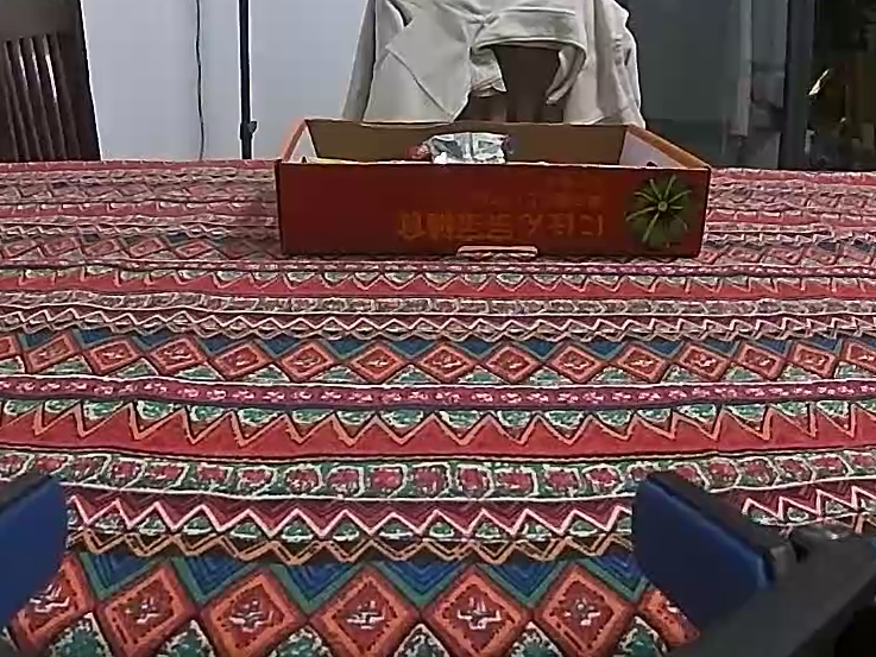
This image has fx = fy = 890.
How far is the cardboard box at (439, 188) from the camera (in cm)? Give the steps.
Real size ≈ 32.2 cm
Opposite edges: (277, 186), (707, 192)
Size in the image = √((707 − 277)² + (192 − 186)²) = 430 px
Depth = focal length × real size / size in the image = 890 × 32.2 / 430 = 66.6 cm
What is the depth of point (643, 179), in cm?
63.0
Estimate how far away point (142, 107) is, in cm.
181.1
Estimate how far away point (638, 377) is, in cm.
44.5
